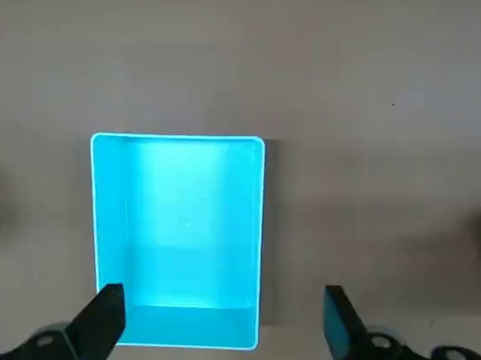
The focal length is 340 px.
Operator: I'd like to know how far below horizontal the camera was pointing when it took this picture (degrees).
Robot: approximately 82°
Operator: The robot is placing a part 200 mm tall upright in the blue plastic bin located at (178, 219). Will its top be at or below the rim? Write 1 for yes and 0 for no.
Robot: 0
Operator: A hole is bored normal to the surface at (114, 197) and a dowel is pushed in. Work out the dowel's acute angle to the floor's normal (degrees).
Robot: approximately 85°
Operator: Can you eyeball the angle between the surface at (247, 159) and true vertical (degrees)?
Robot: approximately 88°
